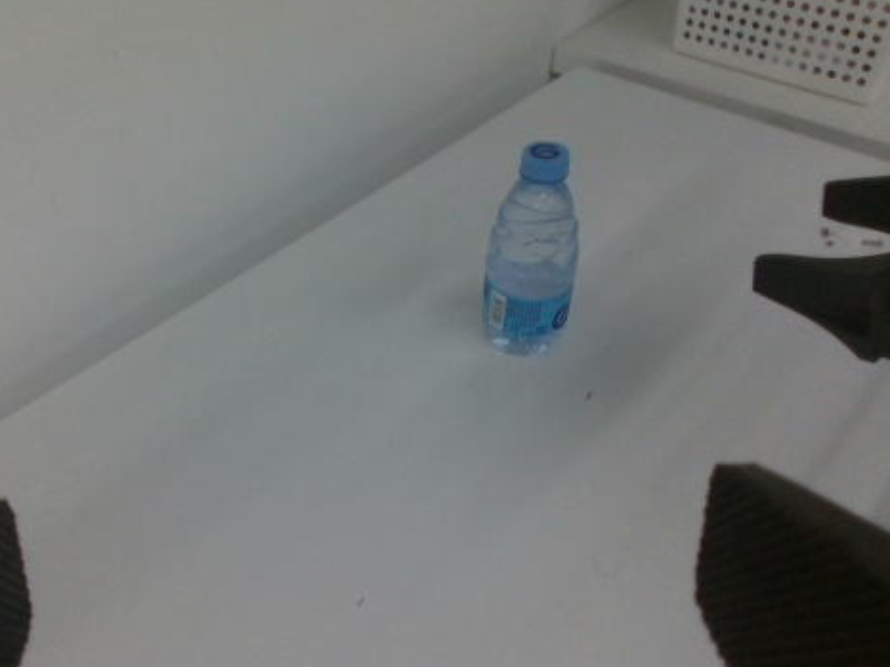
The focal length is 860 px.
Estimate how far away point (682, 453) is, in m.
0.573
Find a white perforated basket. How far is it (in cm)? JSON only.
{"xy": [831, 41], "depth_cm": 84.1}
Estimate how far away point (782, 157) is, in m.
0.815
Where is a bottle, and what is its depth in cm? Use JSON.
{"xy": [535, 236], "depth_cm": 59.9}
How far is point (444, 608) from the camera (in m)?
0.504
